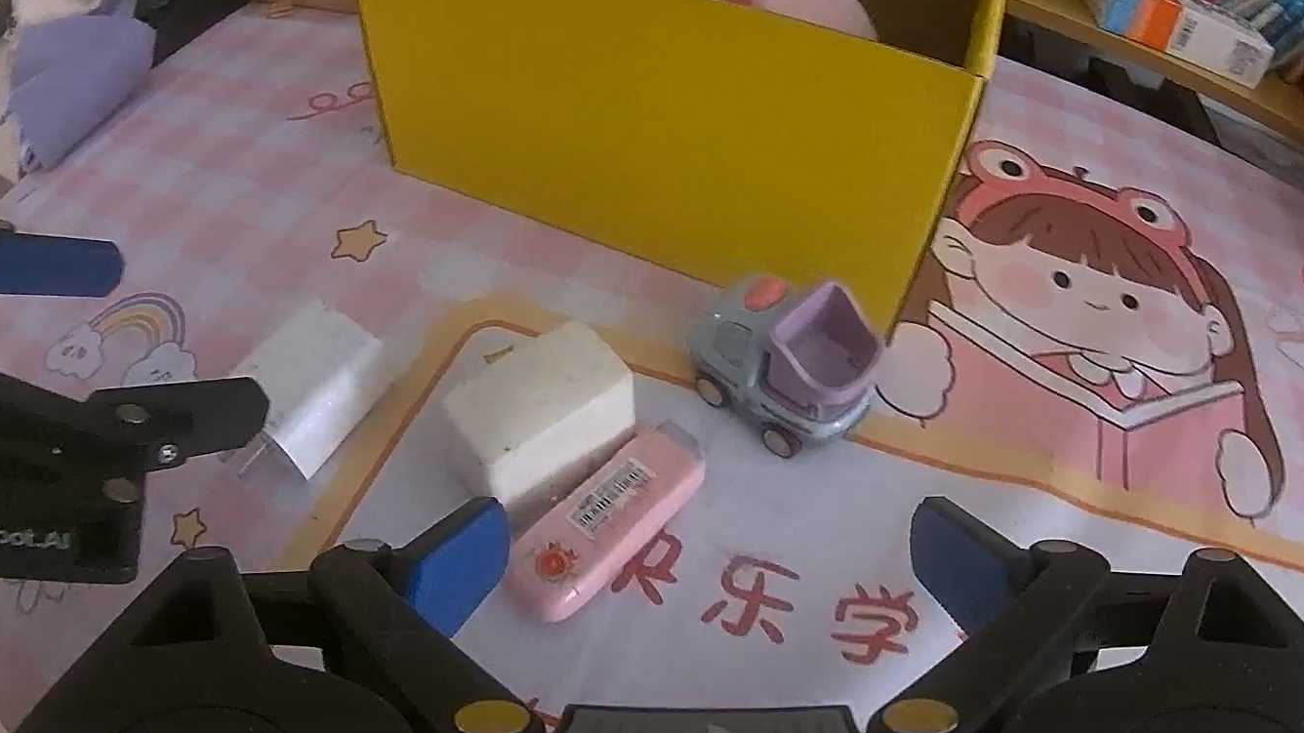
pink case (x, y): column 608, row 523
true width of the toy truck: 2.3 in
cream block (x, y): column 539, row 410
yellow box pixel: column 671, row 103
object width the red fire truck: red fire truck not found
